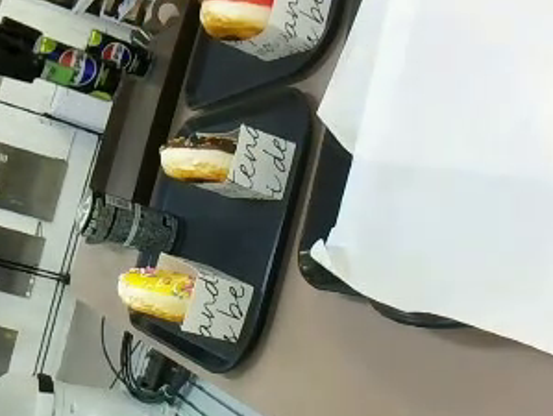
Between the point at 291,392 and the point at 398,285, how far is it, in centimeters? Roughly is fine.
Roughly 15 centimeters.
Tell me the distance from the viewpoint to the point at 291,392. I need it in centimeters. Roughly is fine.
The depth is 49 centimeters.
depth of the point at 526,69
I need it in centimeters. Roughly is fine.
Its depth is about 35 centimeters.
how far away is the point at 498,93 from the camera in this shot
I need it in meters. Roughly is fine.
About 0.37 meters from the camera.
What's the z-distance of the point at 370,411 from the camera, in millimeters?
Looks like 412 millimeters.
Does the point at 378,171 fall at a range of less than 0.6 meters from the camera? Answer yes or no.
Yes
